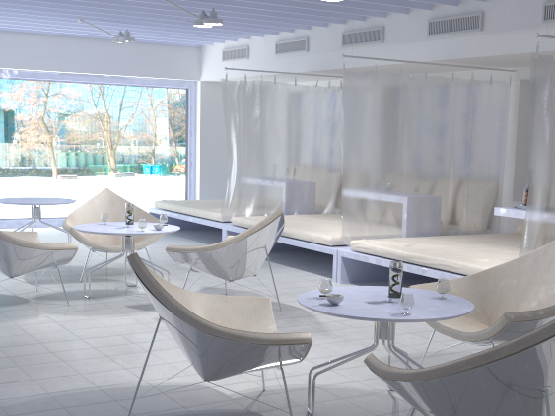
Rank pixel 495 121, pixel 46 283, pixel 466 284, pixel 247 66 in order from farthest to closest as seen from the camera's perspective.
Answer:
pixel 247 66
pixel 495 121
pixel 46 283
pixel 466 284

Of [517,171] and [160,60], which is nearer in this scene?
[517,171]

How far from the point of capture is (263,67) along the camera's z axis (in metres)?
10.8

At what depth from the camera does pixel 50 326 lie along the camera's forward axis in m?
5.76

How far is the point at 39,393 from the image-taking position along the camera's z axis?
4.28 meters

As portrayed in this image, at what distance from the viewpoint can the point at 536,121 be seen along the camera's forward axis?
5.78 metres

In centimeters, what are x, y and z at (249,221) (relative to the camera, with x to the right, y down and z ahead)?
(-29, 14, 912)

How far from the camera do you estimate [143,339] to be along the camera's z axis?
5.45 metres

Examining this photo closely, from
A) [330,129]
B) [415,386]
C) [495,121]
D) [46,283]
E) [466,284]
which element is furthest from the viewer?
[330,129]

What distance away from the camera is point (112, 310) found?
634 cm

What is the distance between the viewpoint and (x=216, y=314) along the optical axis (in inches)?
170

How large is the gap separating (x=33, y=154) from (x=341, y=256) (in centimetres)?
693

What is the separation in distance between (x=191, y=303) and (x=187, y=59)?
331 inches

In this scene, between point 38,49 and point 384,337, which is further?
point 38,49

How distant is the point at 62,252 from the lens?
6341 mm

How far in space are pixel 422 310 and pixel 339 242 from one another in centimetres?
401

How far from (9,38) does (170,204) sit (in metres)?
2.83

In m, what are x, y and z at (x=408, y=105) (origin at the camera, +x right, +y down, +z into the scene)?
(1.19, -0.92, 7.95)

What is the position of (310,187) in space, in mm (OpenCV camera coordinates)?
(377, -230, 10131)

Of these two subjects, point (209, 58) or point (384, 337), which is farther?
point (209, 58)

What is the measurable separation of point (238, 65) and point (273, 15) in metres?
2.58

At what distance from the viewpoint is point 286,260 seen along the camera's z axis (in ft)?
29.7

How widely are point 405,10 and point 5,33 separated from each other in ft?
17.3
